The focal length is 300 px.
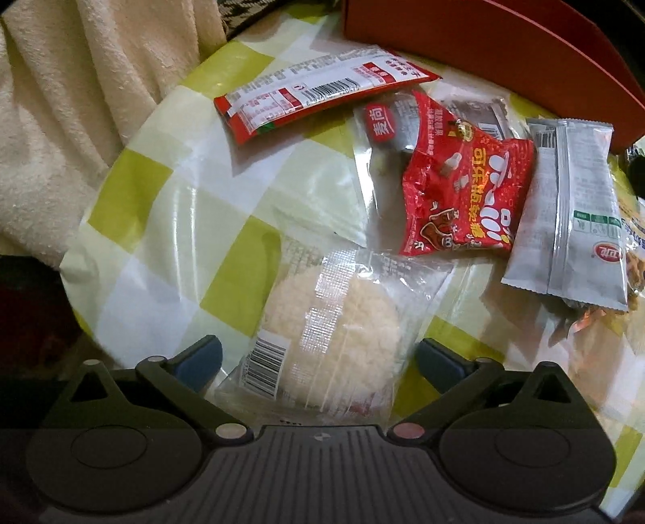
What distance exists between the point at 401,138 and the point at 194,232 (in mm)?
124

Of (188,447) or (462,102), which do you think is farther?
(462,102)

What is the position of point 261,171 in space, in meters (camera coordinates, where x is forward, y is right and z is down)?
(0.158, -0.033, -0.056)

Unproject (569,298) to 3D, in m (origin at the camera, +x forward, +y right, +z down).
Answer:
(0.108, 0.121, 0.012)

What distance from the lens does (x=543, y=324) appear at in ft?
0.476

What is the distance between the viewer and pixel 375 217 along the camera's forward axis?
0.155 m

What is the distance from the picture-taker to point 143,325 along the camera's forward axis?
142 mm

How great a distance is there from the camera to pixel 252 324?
14.5 centimetres

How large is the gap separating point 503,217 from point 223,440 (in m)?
0.171

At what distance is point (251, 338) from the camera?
14.4 cm

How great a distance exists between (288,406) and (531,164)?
0.612ft

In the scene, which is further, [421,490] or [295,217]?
[295,217]

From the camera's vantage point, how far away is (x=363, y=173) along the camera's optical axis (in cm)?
15.9

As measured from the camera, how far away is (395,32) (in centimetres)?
16.2

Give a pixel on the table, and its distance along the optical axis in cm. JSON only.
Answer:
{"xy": [161, 242], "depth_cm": 14.9}

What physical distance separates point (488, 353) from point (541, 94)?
0.681 feet

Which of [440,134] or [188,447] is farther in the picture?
[440,134]

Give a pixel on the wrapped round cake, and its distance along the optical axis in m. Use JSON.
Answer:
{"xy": [331, 343], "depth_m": 0.107}

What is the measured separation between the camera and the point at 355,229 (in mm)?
154
